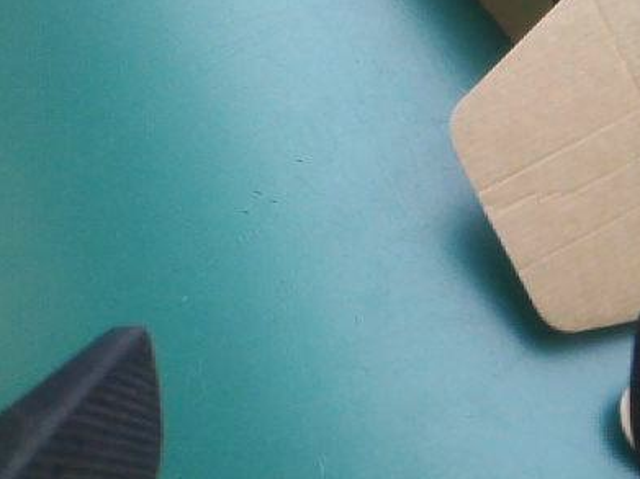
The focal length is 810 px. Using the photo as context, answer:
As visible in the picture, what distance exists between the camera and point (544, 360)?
40.8 cm

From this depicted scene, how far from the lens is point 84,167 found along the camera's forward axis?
0.48m

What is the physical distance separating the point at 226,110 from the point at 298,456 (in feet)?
0.66

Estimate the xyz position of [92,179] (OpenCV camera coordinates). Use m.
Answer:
(-0.129, -0.035, 0.474)

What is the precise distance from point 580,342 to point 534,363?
0.086ft

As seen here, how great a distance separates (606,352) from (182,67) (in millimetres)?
294

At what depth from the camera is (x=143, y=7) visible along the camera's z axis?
1.692ft

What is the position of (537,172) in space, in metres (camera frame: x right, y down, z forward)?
(0.104, -0.032, 0.378)

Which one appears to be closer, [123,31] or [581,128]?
[581,128]

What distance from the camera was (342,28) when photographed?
1.621 feet

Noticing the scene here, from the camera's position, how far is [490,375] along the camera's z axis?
0.41m

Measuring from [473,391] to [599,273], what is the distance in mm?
85

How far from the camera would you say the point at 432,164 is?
45.3 centimetres

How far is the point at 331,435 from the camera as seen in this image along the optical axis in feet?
1.34

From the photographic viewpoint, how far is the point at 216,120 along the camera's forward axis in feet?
1.57

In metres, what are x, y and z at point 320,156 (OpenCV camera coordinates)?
(0.000, -0.048, 0.464)

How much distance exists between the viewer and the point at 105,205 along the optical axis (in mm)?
467

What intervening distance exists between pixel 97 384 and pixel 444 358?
326mm

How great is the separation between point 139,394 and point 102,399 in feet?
0.04
